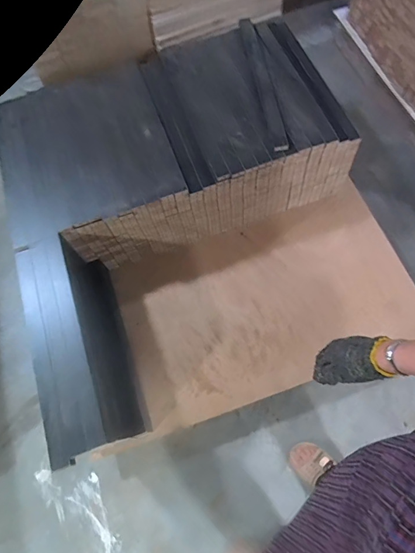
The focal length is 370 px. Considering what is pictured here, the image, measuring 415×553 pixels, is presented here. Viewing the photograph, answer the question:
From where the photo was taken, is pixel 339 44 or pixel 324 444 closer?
pixel 324 444

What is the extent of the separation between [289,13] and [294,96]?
1558 mm

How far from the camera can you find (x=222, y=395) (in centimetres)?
119.2

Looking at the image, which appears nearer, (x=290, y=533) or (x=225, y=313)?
(x=290, y=533)

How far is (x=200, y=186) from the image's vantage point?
1.10 meters

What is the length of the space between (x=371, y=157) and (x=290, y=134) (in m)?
0.76

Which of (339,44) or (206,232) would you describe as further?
(339,44)

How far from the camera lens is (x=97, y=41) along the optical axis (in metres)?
1.63

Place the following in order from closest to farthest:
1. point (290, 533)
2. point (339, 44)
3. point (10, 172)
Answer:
point (290, 533) < point (10, 172) < point (339, 44)

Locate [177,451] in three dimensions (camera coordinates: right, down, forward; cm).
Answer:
(-9.9, 57.5, 121.6)

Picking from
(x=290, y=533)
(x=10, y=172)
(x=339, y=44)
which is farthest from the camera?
(x=339, y=44)

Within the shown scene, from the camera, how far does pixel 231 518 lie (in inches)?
44.97

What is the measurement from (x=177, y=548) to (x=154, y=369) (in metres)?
0.55

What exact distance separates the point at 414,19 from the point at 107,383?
6.114ft

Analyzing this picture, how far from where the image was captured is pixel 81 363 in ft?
2.98

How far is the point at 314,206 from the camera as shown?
56.69 inches

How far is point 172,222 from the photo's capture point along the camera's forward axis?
48.25 inches

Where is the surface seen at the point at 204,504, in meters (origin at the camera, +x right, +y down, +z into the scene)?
(-0.008, 0.720, 1.164)

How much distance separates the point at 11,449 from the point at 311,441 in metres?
1.00

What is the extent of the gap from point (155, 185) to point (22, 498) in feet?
3.56

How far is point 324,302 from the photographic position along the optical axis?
1.30 m

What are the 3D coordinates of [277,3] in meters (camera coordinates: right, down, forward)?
(0.358, -1.389, 1.897)

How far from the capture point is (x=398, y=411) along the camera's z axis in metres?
1.22
